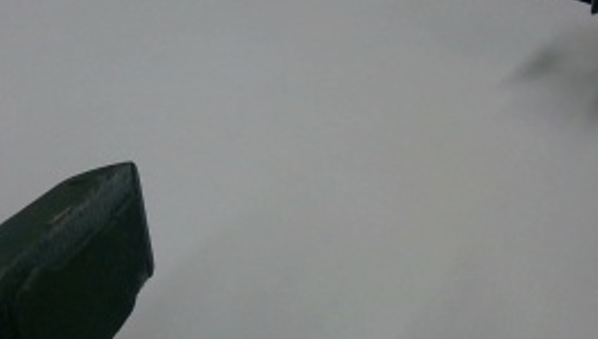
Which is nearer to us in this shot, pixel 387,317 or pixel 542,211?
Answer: pixel 387,317
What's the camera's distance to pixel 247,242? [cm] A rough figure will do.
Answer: 18cm
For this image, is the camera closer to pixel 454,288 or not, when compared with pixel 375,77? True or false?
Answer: true
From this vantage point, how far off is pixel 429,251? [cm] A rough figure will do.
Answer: 19cm
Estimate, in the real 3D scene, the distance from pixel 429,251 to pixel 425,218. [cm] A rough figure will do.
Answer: 2cm
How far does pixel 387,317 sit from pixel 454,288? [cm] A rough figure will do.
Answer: 3cm
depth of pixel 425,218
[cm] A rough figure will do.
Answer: 21cm
